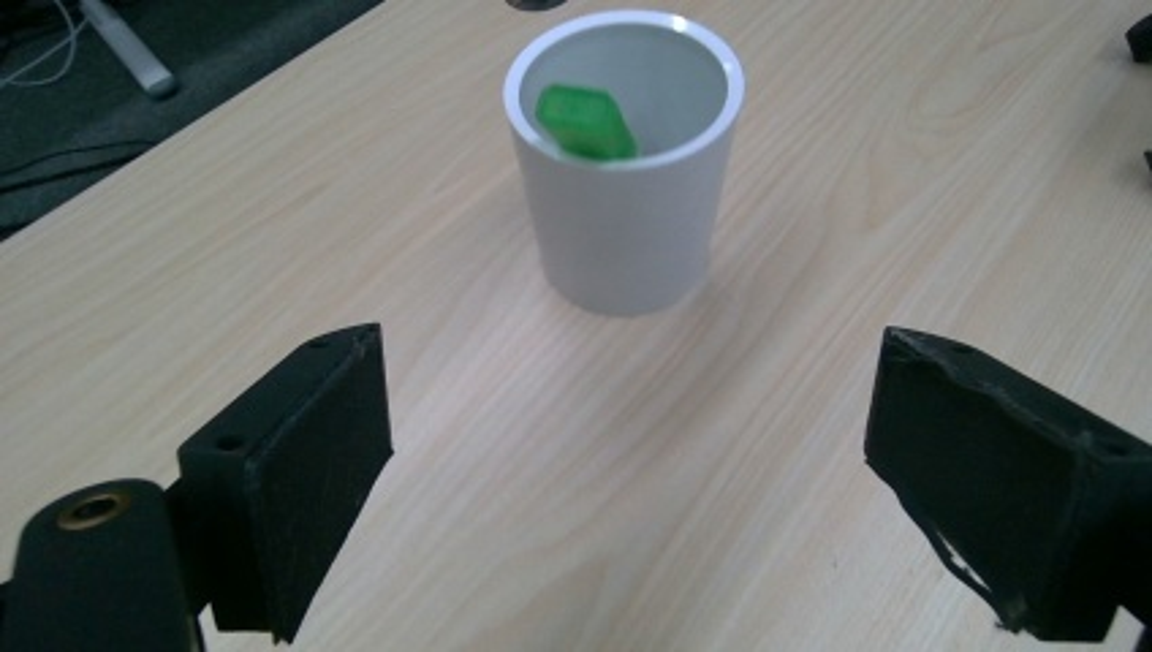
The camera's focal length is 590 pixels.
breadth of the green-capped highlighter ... 0.029 metres
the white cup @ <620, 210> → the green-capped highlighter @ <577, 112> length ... 0.038 metres
